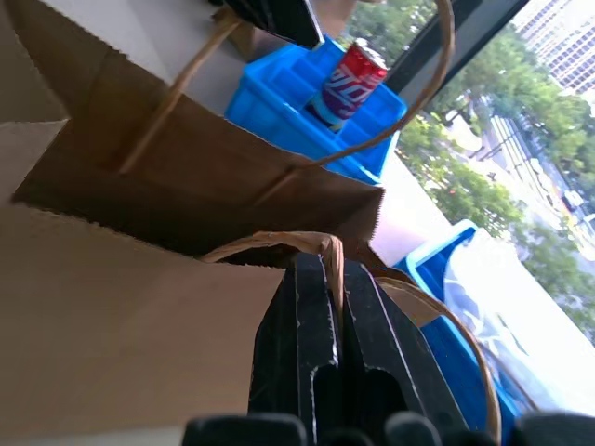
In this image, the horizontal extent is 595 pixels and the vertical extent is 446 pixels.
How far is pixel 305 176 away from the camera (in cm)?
21.1

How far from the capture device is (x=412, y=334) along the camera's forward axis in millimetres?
68

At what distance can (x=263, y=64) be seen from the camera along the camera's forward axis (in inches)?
15.76

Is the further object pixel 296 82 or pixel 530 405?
pixel 296 82

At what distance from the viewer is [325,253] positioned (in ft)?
0.291

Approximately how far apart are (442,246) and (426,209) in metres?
0.222

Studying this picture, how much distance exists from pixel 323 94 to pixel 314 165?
30.2 centimetres

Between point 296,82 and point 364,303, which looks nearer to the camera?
point 364,303

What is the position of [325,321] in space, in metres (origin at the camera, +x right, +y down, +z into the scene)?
(0.006, 0.018, 0.067)

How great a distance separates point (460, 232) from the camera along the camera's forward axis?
0.476 metres

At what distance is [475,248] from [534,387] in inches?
6.91

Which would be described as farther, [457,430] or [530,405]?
[530,405]

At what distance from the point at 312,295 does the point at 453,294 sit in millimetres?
335

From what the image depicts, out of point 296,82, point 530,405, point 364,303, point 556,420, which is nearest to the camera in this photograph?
point 556,420

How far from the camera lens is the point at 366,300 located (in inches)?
2.86

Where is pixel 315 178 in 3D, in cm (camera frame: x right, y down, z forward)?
(1.3, -2.6, 21.4)

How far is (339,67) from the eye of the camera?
439 mm

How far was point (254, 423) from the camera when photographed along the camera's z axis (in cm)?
4.7

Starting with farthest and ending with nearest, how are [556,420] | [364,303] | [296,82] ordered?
[296,82], [364,303], [556,420]

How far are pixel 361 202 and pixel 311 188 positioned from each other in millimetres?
40

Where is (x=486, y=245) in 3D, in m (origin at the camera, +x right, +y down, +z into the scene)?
(0.258, 0.030, 0.485)

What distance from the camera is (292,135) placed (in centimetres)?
37.6

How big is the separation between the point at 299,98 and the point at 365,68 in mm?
118
